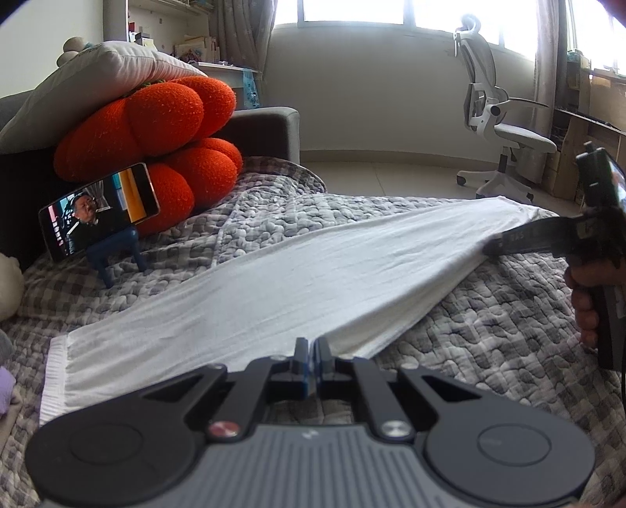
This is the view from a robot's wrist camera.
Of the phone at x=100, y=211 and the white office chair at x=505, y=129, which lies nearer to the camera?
The phone

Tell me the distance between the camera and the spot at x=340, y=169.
1.89 m

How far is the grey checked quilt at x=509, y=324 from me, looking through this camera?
0.22 m

